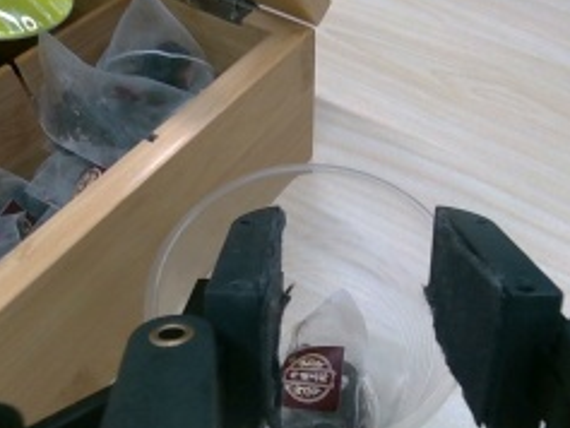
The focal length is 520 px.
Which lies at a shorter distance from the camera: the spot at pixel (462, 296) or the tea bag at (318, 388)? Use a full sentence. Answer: Looking at the spot at pixel (462, 296) and the tea bag at (318, 388), the camera sits closer to the spot at pixel (462, 296).
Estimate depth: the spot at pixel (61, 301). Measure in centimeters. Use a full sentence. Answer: Relative to the camera, the spot at pixel (61, 301) sits at a depth of 15cm.
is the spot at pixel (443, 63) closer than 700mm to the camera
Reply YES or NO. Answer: YES.
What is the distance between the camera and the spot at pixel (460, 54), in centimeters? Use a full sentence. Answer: Looking through the camera, the spot at pixel (460, 54) is about 31cm away.
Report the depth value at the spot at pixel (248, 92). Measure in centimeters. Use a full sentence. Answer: From the viewpoint of this photo, the spot at pixel (248, 92) is 18cm away.
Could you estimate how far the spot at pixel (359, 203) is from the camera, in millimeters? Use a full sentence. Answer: From the lens, the spot at pixel (359, 203) is about 135mm away.
